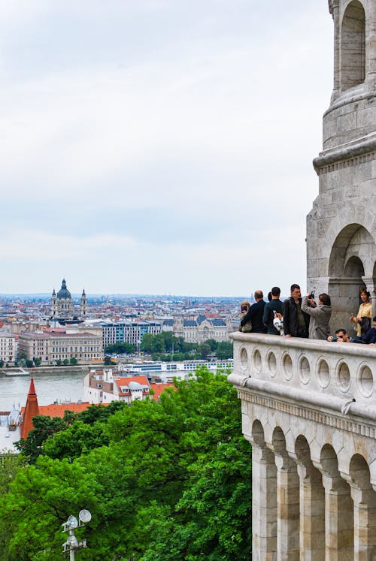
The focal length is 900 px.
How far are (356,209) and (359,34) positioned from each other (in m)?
2.32

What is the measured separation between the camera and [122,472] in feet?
73.4

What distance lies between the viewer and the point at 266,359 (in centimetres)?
1015

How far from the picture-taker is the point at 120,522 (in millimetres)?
21969

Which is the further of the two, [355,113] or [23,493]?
[23,493]

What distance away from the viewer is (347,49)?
10.7m

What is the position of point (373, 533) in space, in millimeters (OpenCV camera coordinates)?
(1700, 2324, 8219)

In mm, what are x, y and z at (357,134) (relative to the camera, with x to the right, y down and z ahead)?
(1911, -1652, 10102)

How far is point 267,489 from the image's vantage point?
1040cm

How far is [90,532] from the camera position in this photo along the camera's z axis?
21875 millimetres

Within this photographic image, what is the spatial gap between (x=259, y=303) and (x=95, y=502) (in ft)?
39.3

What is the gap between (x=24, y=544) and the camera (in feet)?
74.1

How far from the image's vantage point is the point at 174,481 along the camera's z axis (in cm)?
2238

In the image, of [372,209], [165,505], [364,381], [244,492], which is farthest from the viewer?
[165,505]

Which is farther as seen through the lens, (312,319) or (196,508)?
(196,508)

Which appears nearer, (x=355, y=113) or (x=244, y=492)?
(x=355, y=113)

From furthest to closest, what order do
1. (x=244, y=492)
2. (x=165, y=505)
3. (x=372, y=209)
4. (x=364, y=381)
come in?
(x=165, y=505)
(x=244, y=492)
(x=372, y=209)
(x=364, y=381)

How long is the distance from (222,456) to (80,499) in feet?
21.5

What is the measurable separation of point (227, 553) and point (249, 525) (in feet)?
1.91

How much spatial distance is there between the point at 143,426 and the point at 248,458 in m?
7.56

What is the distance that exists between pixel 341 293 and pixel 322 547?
2.98 meters

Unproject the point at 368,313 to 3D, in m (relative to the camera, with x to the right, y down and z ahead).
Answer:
(1.99, 0.36, 9.85)

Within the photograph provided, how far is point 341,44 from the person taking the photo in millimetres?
10727
